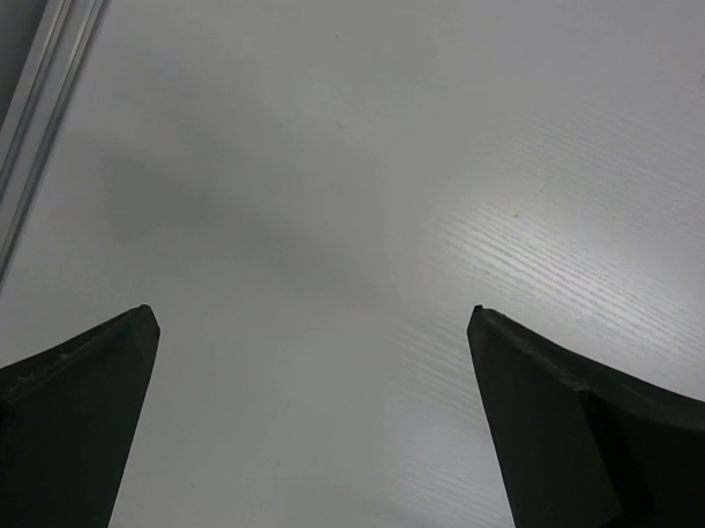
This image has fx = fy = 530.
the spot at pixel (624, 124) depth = 31.1 cm
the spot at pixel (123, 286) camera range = 33.9 cm
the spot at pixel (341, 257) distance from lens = 32.9 cm
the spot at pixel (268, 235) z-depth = 32.9 cm
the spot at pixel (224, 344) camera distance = 34.1 cm
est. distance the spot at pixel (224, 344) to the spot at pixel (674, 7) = 33.4 cm
